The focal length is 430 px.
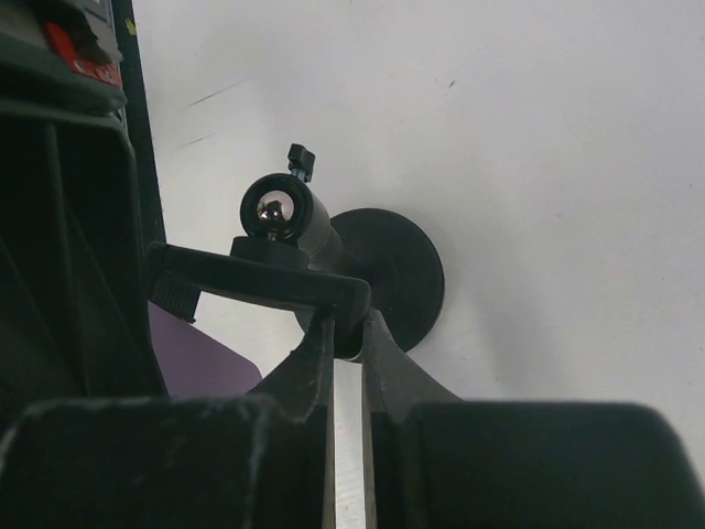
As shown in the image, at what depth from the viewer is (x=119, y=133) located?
0.089m

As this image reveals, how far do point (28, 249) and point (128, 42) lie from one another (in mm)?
474

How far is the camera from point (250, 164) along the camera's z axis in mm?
370

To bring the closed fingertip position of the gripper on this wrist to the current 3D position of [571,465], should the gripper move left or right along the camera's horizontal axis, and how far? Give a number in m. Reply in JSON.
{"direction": "right", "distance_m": 0.017}

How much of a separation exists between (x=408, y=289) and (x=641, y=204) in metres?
0.167

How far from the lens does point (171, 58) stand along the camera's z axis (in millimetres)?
421

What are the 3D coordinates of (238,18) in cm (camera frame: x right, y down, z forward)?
(-11.2, -24.4, 41.2)

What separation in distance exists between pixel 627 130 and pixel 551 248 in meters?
0.101

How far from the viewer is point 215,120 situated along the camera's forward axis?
0.390 m

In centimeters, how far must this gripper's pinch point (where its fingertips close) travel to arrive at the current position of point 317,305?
2.0

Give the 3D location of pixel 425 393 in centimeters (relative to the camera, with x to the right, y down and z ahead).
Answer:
(1.3, 2.3, 7.9)

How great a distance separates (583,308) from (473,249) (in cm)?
8.1

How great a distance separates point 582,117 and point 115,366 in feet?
1.101

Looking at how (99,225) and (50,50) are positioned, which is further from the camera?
(99,225)

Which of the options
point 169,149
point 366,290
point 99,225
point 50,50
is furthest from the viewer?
point 169,149

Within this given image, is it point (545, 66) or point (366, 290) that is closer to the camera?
point (366, 290)

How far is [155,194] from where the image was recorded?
38.8cm

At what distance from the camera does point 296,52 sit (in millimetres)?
385

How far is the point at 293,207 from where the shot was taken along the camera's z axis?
0.509 ft

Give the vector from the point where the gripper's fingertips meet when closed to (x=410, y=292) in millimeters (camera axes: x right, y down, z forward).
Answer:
(41, -2, 149)

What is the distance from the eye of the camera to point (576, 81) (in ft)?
1.037

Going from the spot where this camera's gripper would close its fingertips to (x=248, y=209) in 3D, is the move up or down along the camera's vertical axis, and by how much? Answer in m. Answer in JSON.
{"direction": "up", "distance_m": 0.040}

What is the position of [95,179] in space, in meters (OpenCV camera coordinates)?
(-0.053, -0.019, 0.088)

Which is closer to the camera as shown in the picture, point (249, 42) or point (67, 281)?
point (67, 281)

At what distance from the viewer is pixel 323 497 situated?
6.5 cm

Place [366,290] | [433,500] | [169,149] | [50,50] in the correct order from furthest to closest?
[169,149], [366,290], [50,50], [433,500]

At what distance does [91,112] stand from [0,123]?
0.060 feet
